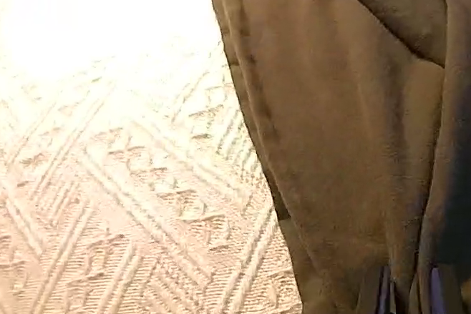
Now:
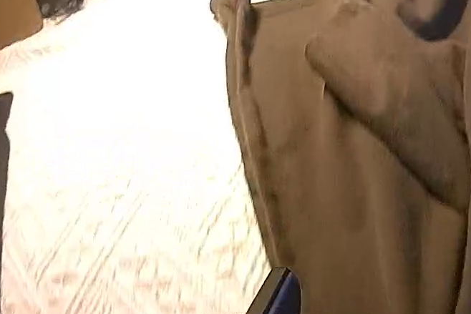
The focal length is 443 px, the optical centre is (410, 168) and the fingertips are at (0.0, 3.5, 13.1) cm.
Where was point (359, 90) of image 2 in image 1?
out of view
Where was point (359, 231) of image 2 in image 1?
[338, 81]
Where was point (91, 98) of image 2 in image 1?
[74, 4]
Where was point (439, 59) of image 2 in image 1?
out of view
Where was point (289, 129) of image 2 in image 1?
[269, 6]
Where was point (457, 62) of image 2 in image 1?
out of view
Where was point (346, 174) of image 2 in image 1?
[325, 34]
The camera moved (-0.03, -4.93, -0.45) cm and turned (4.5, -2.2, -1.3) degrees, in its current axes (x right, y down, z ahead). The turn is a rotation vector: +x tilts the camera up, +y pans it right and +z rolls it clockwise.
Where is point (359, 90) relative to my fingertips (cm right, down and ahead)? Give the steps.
In image 1: out of view, so can't triangulate
Estimated depth ≈ 22.6 cm
Right of the camera = (x - centre x) * depth / focal length = (359 - 410) * 22.6 / 443 = -2.6 cm
Down from the camera = (y - centre y) * depth / focal length = (90 - 168) * 22.6 / 443 = -4.0 cm
From the fingertips = (right, down, depth) - fingertips = (-2.6, -4.0, 22.6) - (0.0, 3.5, 13.1) = (-2.6, -7.5, 9.5) cm
Between the fingers? no
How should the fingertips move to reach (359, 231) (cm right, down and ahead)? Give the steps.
In image 1: (338, 81)
Lens distortion: small
Without the rotation = (338, 81) rotated by (-4.5, 2.2, 1.3) degrees = (358, 116)
Disparity in y = 116 - 231 = -115 px
Pixels from centre = 116 - 168 = -52 px
Depth = (focal length * move down - pixels from centre * move ahead) / disparity = (443 * (-4.93) - (-52) * (-0.45)) / (-115) = (-2183.99 - 23.4) / (-115) = -2207.39 / (-115) = 19.2 cm
Right of the camera = (x - centre x) * depth / focal length = (359 - 410) * 19.2 / 443 = -2.2 cm
Down from the camera = (y - centre y) * depth / focal length = (231 - 168) * 19.2 / 443 = 2.7 cm
From the fingertips = (right, down, depth) - fingertips = (-2.2, 2.7, 19.2) - (0.0, 3.5, 13.1) = (-2.2, -0.8, 6.1) cm
Between the fingers? no
